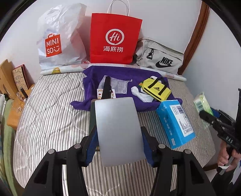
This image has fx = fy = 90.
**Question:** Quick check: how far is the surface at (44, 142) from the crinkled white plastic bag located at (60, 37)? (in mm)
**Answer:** approximately 379 mm

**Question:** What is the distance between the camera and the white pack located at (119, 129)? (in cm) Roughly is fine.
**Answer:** approximately 10 cm

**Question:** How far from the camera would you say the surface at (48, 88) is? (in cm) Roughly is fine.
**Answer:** approximately 30 cm

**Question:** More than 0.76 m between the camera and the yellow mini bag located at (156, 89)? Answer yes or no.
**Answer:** no

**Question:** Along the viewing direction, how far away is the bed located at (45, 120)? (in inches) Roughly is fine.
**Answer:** approximately 9 in

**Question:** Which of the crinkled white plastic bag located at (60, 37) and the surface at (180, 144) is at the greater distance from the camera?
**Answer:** the crinkled white plastic bag located at (60, 37)

